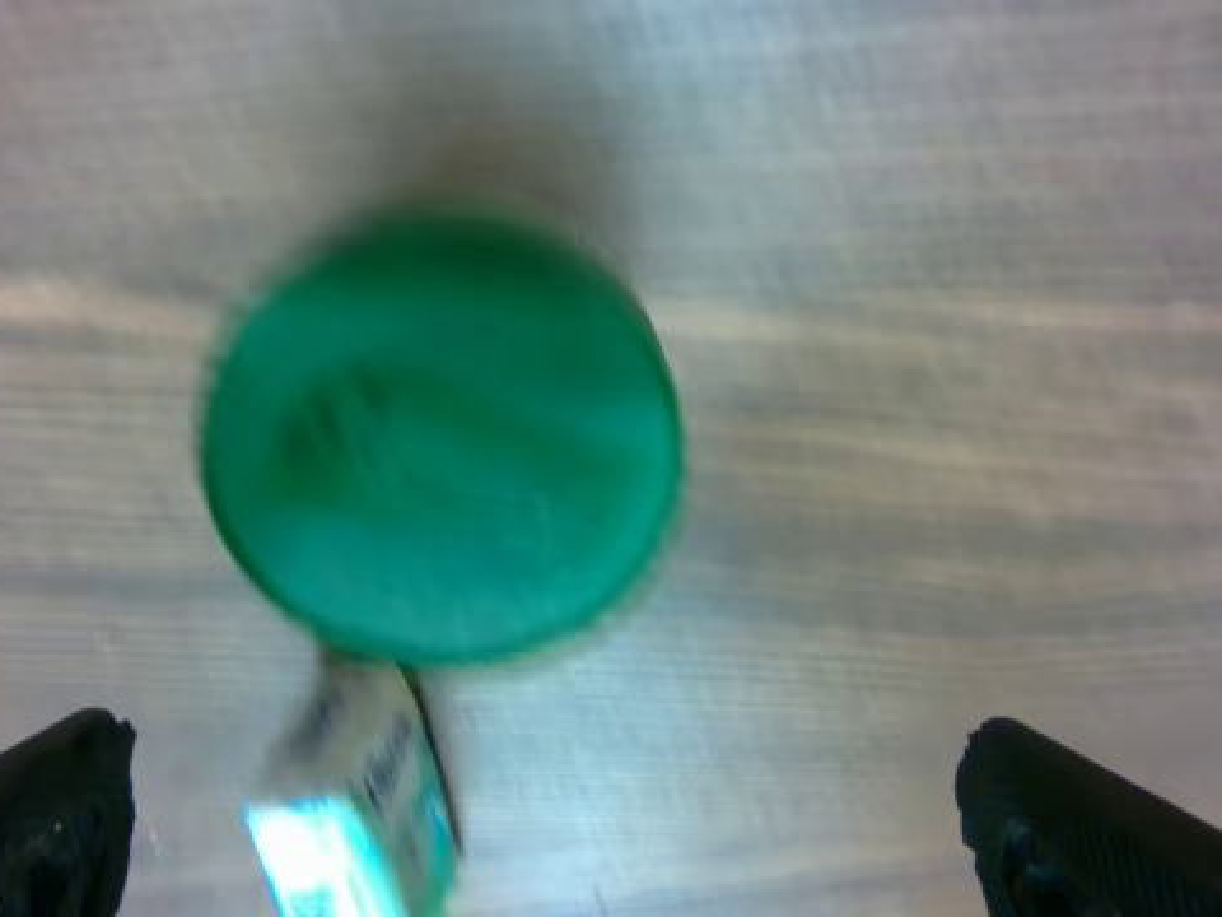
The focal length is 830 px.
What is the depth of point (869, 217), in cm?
18.1
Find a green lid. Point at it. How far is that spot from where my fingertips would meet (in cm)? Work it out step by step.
Where the fingertips would meet: at (565, 758), depth ≈ 9.5 cm
Green lid: at (441, 434), depth ≈ 10.7 cm
Forward = object depth - fingertip depth = 10.7 - 9.5 = 1.2 cm
Right of the fingertips ≈ -1.6 cm
Down from the fingertips ≈ -3.8 cm
Straight-line distance = sqrt(forward^2 + right^2 + down^2) = sqrt(1.2^2 + (-1.6)^2 + (-3.8)^2) = 4.3 cm
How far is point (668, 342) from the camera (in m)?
0.190
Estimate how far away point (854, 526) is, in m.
0.208
